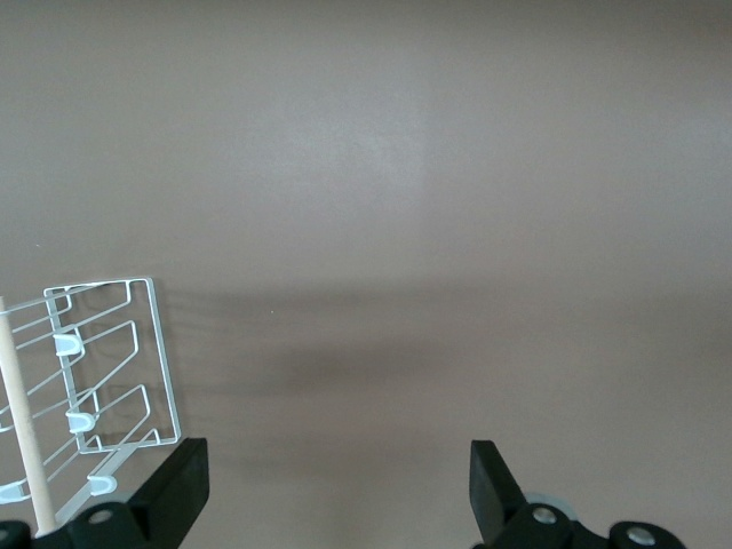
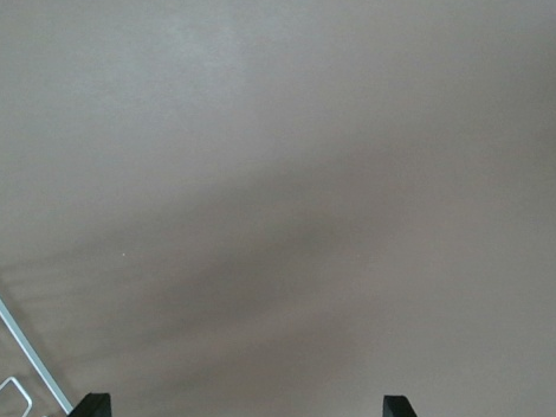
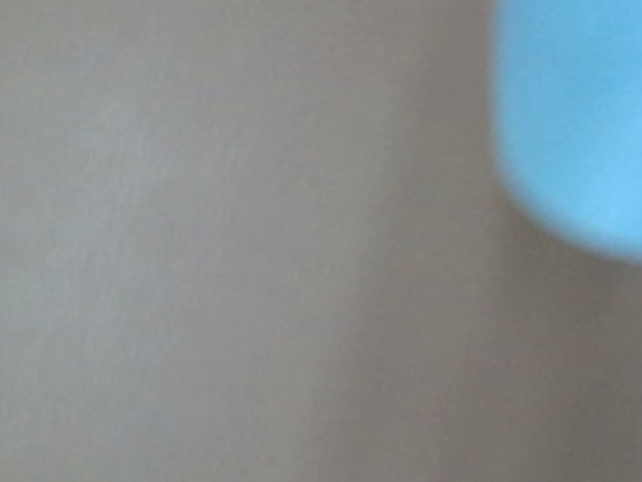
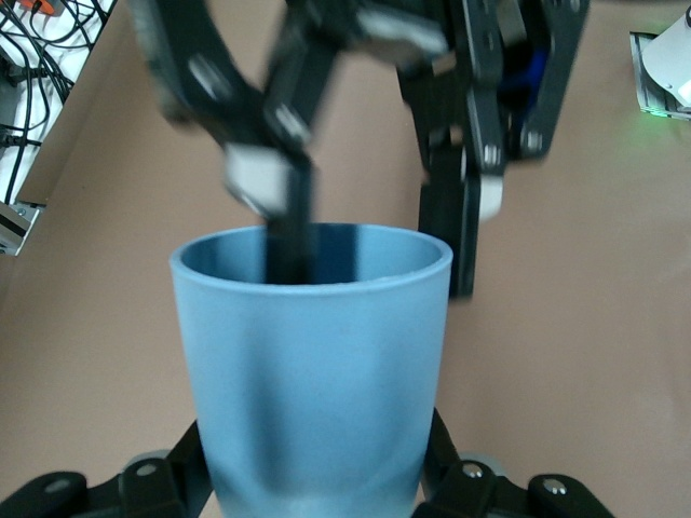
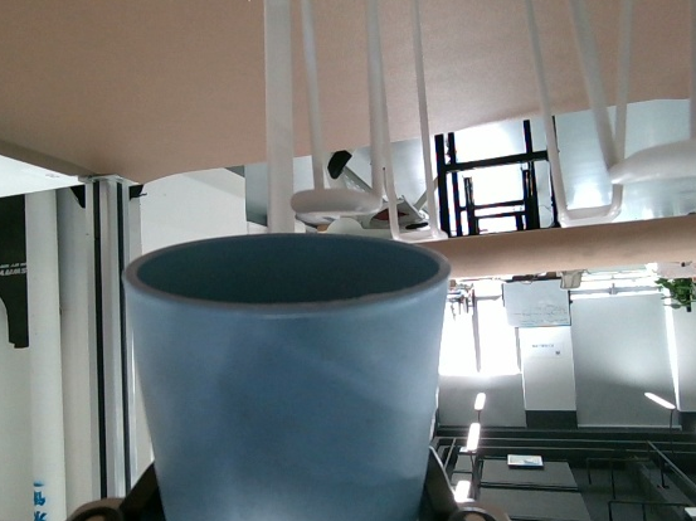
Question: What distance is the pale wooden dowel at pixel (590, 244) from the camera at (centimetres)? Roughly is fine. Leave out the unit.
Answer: 15

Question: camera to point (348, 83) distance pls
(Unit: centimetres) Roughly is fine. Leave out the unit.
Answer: 40

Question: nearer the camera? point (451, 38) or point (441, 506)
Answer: point (441, 506)

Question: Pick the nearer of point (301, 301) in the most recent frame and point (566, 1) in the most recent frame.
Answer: point (301, 301) in the most recent frame

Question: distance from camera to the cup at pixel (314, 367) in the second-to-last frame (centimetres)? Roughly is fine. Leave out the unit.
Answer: 9

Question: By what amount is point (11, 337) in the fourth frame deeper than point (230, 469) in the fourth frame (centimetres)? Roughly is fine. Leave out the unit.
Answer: 40

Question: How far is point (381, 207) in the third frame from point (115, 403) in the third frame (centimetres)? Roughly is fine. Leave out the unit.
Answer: 18

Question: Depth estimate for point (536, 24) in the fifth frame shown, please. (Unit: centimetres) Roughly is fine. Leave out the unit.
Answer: 34

